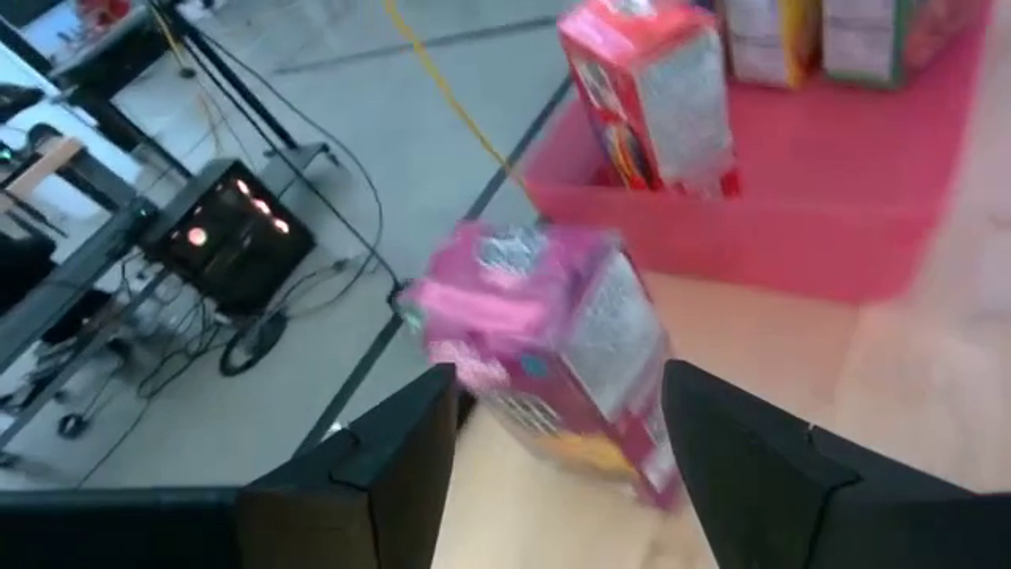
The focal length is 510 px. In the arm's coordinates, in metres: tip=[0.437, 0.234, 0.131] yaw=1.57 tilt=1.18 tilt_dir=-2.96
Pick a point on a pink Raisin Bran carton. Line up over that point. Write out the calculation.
Pink Raisin Bran carton: pixel (528, 308)
Going straight down, the gripper lands at: (681, 563)
Offset right in the picture ≈ -0.009 m
Offset up in the picture ≈ 0.032 m
Picture right, in the arm's axes = (cos(yaw), sin(yaw)) = (cos(1.57), sin(1.57)) = (0.001, 1.000)
Picture up, in the arm's axes = (-sin(yaw), cos(yaw)) = (-1.000, 0.001)
Move = offset right · picture right + offset up · picture up = -0.009 · (0.001, 1.000) + 0.032 · (-1.000, 0.001) = (-0.032, -0.009) m
Goal = tip + move = (0.437, 0.234) + (-0.032, -0.009) = (0.405, 0.225) m
Distance to move = √((-0.032)² + (-0.009)²) = 0.033 m
Lined up to begin with (within 0.02 m)? 0.033 ≥ 0.02, so no
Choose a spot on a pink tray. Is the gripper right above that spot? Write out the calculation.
Pink tray: pixel (847, 150)
Going straight down, the gripper lands at: (681, 563)
Offset right in the picture ≈ 0.138 m
Offset up in the picture ≈ 0.186 m
Picture right, in the arm's axes = (cos(yaw), sin(yaw)) = (cos(1.57), sin(1.57)) = (0.001, 1.000)
Picture up, in the arm's axes = (-sin(yaw), cos(yaw)) = (-1.000, 0.001)
Move = offset right · picture right + offset up · picture up = 0.138 · (0.001, 1.000) + 0.186 · (-1.000, 0.001) = (-0.186, 0.138) m
Goal = tip + move = (0.437, 0.234) + (-0.186, 0.138) = (0.251, 0.372) m
Distance to move = √((-0.186)² + 0.138²) = 0.232 m
Lined up (within 0.02 m)? 0.232 ≥ 0.02, so no
